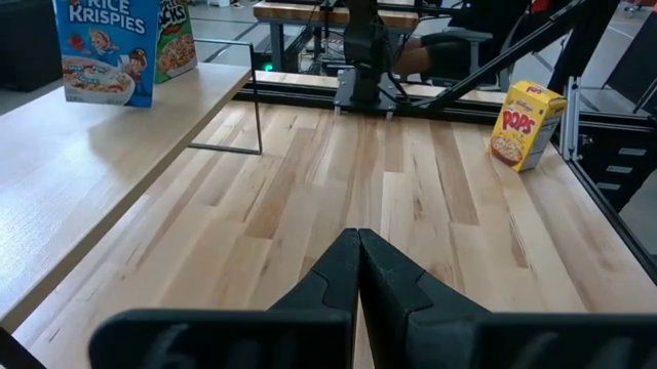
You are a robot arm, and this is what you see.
What's the spatial distance between the spot at pixel column 629, row 186 and the spot at pixel column 531, row 65? (Unit: centimetres) Round it.
around 238 cm
Estimate how far from the lens the spot at pixel column 629, row 186 is. (Unit: centimetres) Round it.
around 70 cm
What's the front-to-back distance from the spot at pixel column 62, row 329 to the spot at pixel column 420, row 111, relative to the camera? (Unit: centimetres) Round it.
around 37 cm
the depth at the spot at pixel column 336, row 91? (Unit: centimetres) Round it.
around 74 cm
Camera-to-spot at pixel column 43, row 334 range? (Unit: centimetres) Round it.
around 31 cm
